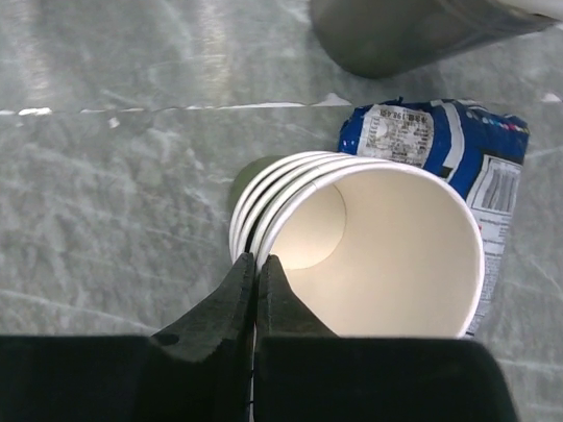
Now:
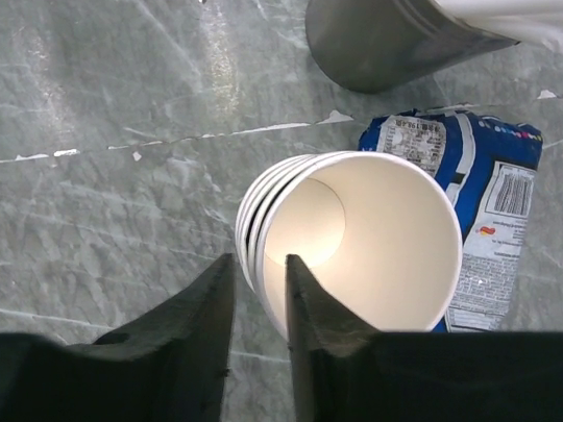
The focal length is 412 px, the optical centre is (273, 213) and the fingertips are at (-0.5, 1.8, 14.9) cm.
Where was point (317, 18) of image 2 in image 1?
out of view
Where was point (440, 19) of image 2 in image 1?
out of view
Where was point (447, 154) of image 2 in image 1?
[435, 147]
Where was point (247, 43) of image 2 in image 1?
[245, 10]
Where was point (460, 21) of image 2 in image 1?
out of view
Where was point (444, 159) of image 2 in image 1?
[432, 153]
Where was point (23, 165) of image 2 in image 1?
out of view
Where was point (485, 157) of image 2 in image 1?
[474, 151]
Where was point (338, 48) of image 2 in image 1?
[342, 25]
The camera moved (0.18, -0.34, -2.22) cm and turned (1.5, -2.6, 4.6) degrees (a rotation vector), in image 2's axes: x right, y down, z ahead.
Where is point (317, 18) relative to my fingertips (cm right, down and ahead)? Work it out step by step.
Match in image 1: out of view, so can't triangulate
Depth by eye ~ 29.7 cm
Right of the camera = (x - centre x) * depth / focal length = (317 - 273) * 29.7 / 412 = 3.2 cm
Down from the camera = (y - centre y) * depth / focal length = (18 - 213) * 29.7 / 412 = -14.1 cm
Offset = (right, down, depth) - fingertips = (3.2, -14.1, 29.7) - (-0.5, 1.8, 14.9) = (3.7, -15.9, 14.8) cm
If I closed now, would that point be between the fingertips? no
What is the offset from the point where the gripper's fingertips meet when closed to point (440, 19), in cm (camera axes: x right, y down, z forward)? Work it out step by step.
Match in image 1: out of view, so can't triangulate
Depth by eye ~ 18.6 cm
Right of the camera ~ 7.6 cm
Down from the camera ~ -8.9 cm
Offset = (right, down, depth) - fingertips = (7.6, -8.9, 18.6) - (-0.5, 1.8, 14.9) = (8.1, -10.7, 3.7) cm
If I closed now, would that point be between the fingertips? no
